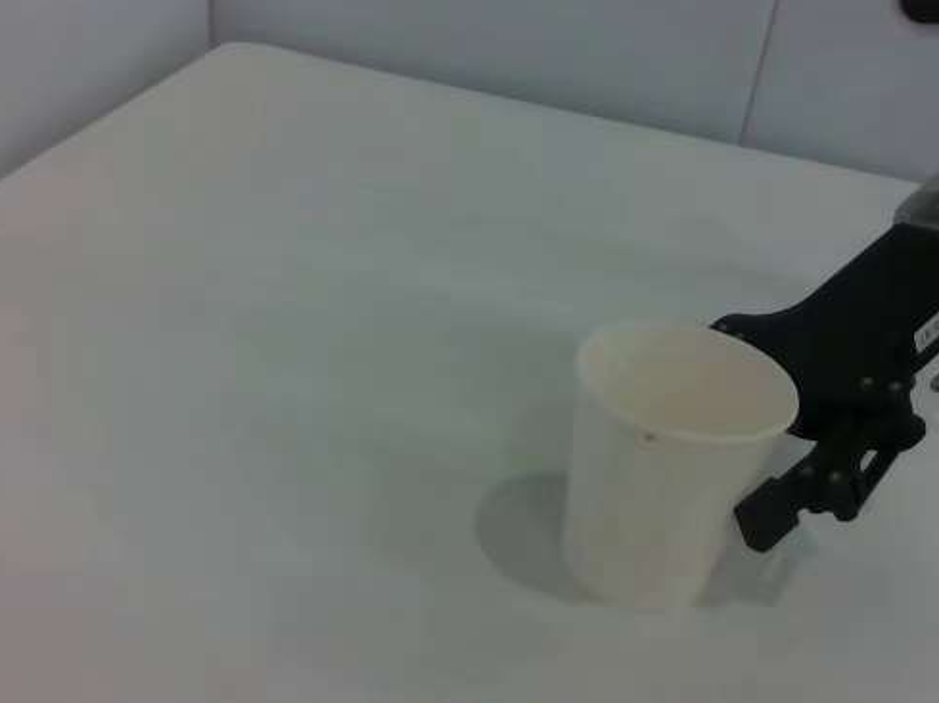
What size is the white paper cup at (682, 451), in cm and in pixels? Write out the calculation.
True size ≈ 9.7 cm
Opposite edges: (670, 608), (692, 325)
Apparent size = √((692 - 670)² + (608 - 325)²) = 284 px
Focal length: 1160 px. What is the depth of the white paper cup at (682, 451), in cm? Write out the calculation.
Distance = focal length × true size / apparent size = 1160 × 9.7 / 284 = 39.6 cm
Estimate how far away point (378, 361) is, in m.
0.517
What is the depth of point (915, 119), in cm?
78.3
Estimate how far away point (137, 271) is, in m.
0.554
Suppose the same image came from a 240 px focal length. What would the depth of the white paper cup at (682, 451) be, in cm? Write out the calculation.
Distance = focal length × true size / apparent size = 240 × 9.7 / 284 = 8.2 cm
